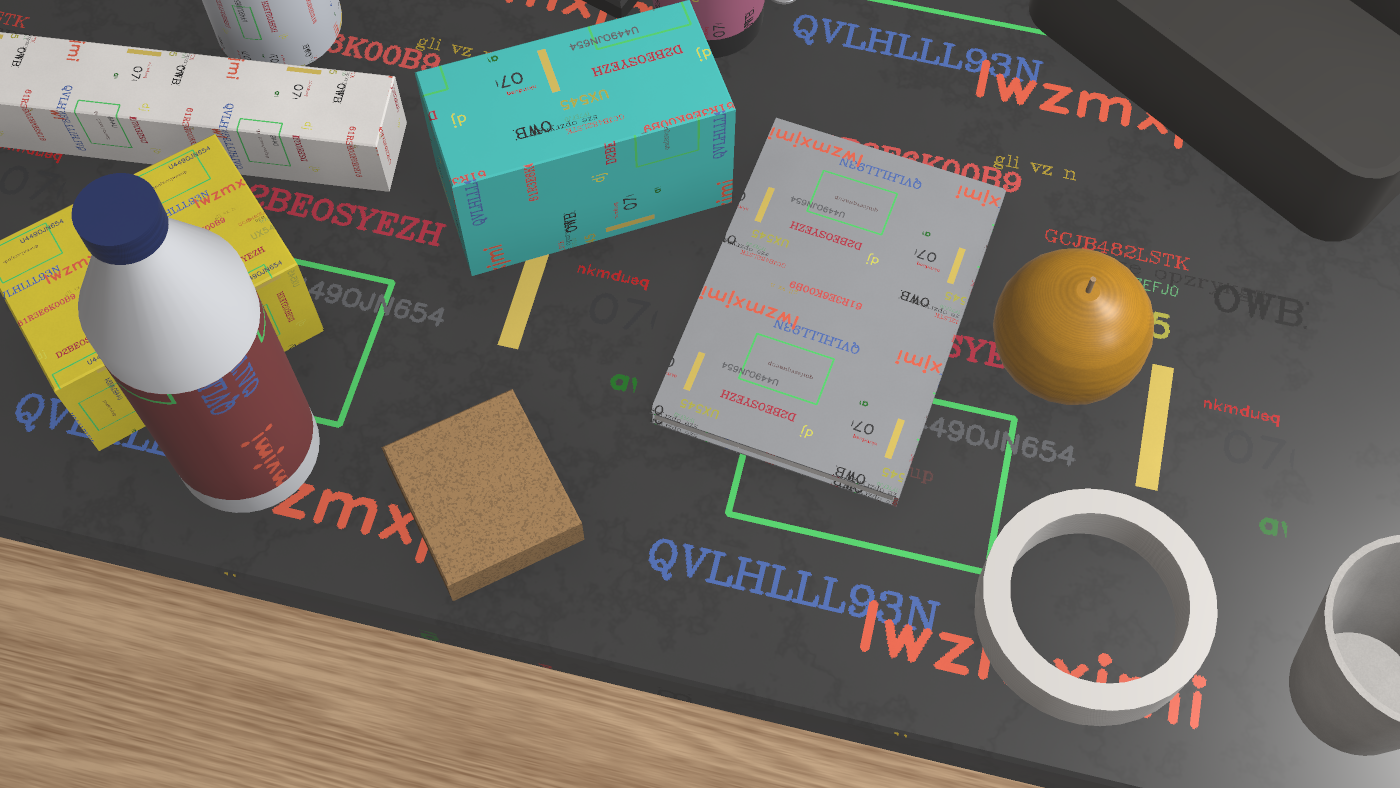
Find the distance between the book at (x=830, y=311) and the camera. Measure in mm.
795
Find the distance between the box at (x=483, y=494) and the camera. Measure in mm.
742
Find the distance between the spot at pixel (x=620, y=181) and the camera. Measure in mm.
784
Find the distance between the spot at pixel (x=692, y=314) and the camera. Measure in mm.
794
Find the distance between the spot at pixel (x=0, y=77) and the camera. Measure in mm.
815
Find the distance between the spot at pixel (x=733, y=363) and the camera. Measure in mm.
782
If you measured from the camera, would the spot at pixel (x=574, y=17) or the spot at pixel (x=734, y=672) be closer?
spot at pixel (x=734, y=672)
